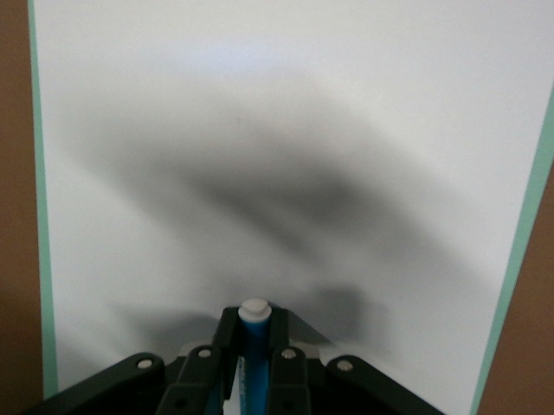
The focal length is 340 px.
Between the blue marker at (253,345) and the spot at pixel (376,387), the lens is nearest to the spot at pixel (376,387).
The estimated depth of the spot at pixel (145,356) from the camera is 11 cm.
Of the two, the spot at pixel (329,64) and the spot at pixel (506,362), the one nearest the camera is the spot at pixel (329,64).
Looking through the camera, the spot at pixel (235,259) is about 15 cm away.
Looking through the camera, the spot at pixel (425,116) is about 14 cm away.
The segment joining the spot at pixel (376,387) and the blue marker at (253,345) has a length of 6 cm.
